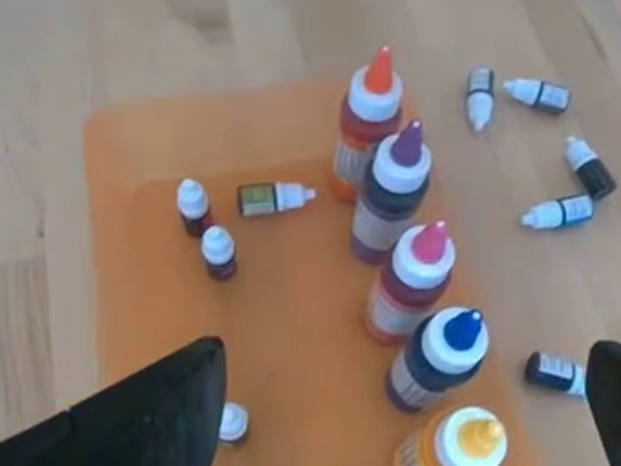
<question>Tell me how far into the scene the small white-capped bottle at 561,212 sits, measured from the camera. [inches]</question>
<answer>15.3 inches</answer>
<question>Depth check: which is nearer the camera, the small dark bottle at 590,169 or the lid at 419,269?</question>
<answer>the lid</answer>
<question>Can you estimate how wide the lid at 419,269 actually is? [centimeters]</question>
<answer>2.9 centimeters</answer>
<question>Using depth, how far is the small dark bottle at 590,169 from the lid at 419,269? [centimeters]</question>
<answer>20.2 centimeters</answer>
